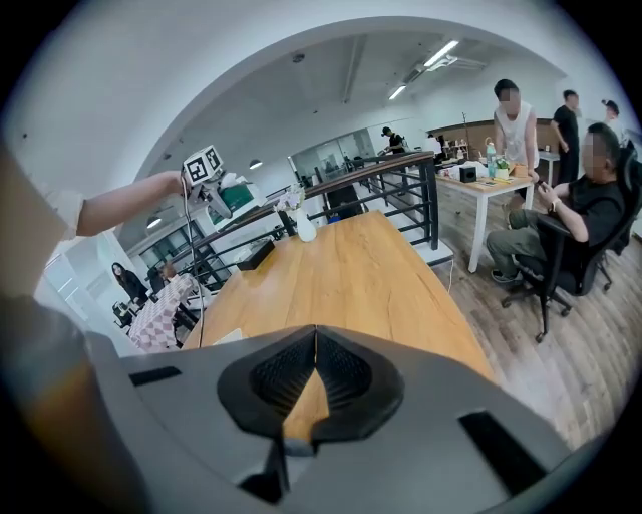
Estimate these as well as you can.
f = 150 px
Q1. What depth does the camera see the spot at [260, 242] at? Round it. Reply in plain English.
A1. The range from the camera to the spot at [260, 242] is 98 cm.

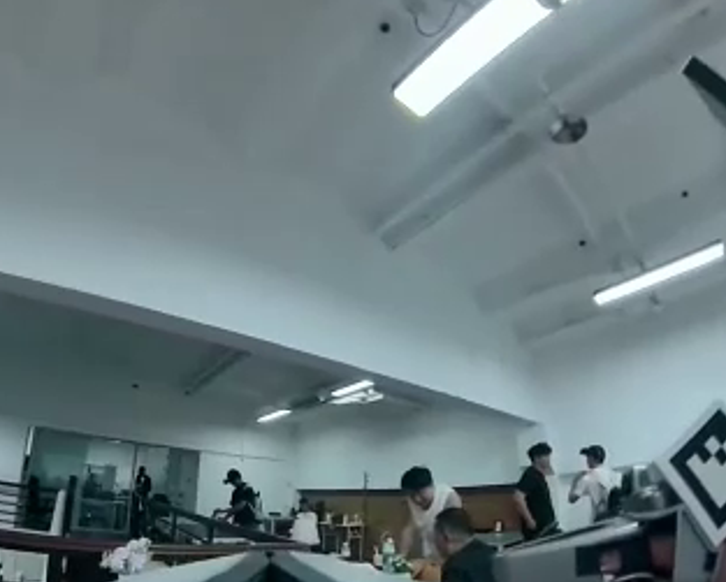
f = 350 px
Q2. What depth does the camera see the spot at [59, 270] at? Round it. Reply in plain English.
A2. The range from the camera to the spot at [59, 270] is 134 cm.

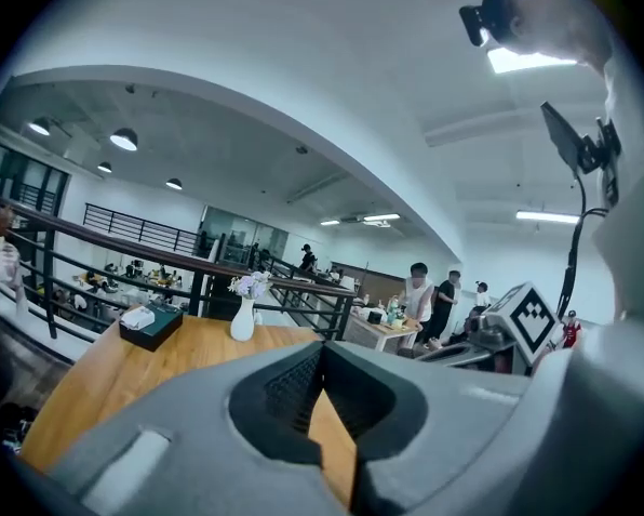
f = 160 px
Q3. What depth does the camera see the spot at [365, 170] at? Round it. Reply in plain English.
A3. The range from the camera to the spot at [365, 170] is 143 cm.

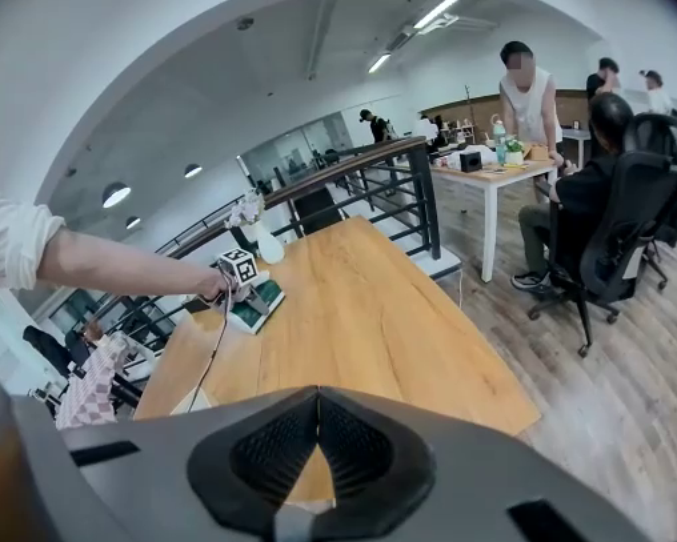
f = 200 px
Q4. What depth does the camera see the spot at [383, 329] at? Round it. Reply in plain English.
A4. The range from the camera to the spot at [383, 329] is 41 cm.

